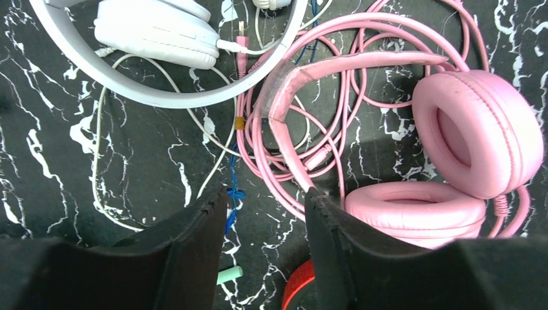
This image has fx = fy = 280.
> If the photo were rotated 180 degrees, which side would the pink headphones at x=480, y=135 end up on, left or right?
left
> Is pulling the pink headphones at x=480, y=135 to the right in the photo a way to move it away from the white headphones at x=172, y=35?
yes
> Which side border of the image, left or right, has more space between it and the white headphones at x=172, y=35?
right
